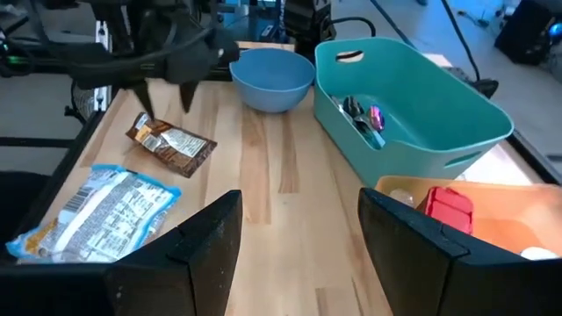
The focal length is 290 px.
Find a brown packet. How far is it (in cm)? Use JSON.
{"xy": [180, 148], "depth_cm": 43.2}
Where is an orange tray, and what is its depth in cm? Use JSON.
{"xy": [518, 211], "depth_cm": 39.1}
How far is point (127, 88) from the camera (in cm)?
30.8
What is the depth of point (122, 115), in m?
0.480
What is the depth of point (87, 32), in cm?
233.8
